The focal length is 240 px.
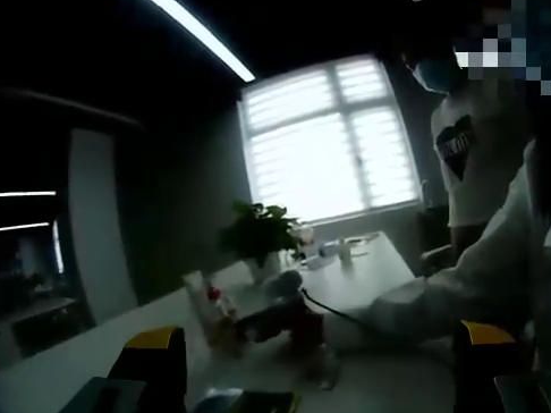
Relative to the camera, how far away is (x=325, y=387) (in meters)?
0.268

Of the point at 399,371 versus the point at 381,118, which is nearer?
the point at 399,371

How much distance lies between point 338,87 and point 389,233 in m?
1.687

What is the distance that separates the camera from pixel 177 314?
0.784 meters

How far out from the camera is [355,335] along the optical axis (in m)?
0.349

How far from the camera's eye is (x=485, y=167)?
409 millimetres

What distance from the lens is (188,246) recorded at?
9.354ft

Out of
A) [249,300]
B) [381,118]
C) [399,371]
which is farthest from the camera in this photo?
[381,118]

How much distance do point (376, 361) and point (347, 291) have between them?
1.274 feet

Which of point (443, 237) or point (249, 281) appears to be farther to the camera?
point (443, 237)

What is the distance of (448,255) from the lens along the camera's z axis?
3.601ft

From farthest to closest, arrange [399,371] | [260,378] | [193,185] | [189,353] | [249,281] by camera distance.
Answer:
1. [193,185]
2. [249,281]
3. [189,353]
4. [260,378]
5. [399,371]

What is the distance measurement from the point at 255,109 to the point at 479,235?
268.0cm

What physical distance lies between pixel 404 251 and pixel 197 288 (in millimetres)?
2301

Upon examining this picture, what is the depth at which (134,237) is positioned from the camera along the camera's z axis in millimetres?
2724

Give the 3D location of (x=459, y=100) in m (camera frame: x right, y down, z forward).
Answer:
(0.487, -0.306, 0.470)

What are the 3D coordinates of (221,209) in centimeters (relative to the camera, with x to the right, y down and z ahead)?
(-61.5, 2.8, 270.2)

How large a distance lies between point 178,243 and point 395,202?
2603mm

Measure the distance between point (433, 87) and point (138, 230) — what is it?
330.1 centimetres

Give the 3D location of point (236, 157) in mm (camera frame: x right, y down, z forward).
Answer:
(-447, -550, 2653)

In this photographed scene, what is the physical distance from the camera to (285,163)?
2603 millimetres

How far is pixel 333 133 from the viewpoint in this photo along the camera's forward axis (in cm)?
243.4

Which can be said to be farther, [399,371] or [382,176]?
[382,176]
